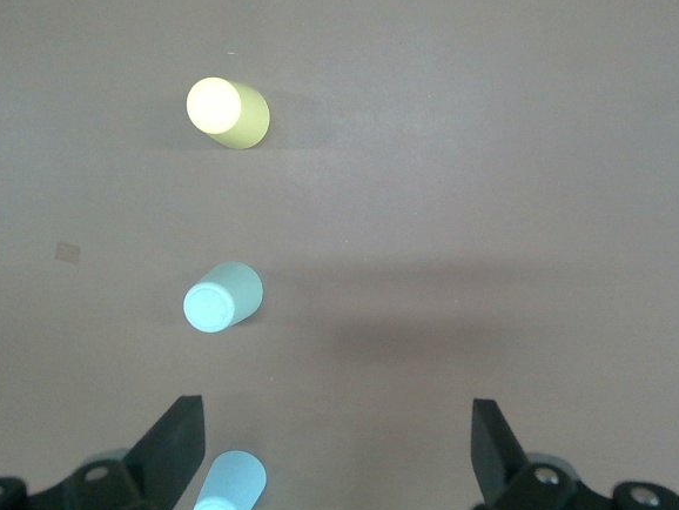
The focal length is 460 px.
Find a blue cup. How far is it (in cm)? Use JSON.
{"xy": [227, 295], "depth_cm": 48.7}
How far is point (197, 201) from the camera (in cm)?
55.9
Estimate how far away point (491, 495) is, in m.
0.126
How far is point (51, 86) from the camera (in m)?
0.546
